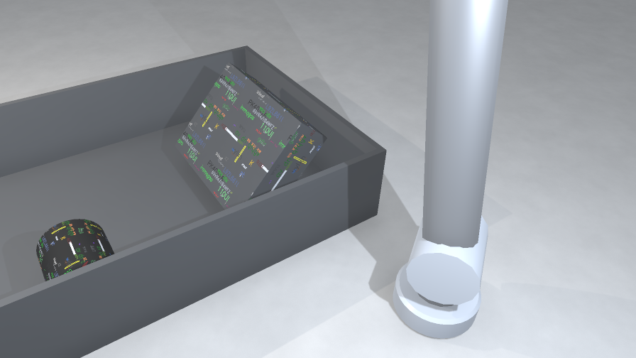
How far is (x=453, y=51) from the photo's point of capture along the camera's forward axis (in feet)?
1.263

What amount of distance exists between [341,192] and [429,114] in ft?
0.782

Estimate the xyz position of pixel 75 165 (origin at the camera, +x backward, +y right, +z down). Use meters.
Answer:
(-0.802, -0.401, -0.023)

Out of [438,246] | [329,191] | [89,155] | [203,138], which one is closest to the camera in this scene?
[438,246]

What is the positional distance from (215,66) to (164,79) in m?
0.097

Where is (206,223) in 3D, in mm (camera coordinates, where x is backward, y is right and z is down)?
(-538, -124, 49)

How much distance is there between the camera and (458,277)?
1.667ft

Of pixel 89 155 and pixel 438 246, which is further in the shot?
pixel 89 155

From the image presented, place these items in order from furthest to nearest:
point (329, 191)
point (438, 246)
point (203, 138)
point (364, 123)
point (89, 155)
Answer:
point (364, 123) → point (89, 155) → point (203, 138) → point (329, 191) → point (438, 246)

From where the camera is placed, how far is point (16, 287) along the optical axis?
23.85 inches

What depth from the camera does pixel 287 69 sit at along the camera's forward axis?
110.3 centimetres

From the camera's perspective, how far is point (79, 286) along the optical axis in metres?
0.484

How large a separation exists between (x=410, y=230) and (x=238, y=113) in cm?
30.6

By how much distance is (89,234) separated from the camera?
1.901 feet

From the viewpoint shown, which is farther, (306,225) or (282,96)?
(282,96)

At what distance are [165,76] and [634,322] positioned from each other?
783 millimetres

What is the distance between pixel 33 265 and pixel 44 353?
0.170 meters

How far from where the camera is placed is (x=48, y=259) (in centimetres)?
55.4

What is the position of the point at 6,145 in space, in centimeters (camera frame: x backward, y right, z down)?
(-75.1, -48.2, -5.1)

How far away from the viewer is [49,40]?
1.189 meters

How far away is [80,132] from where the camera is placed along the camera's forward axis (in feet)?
2.648

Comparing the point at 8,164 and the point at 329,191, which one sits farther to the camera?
the point at 8,164

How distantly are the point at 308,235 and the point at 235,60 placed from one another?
0.409 m
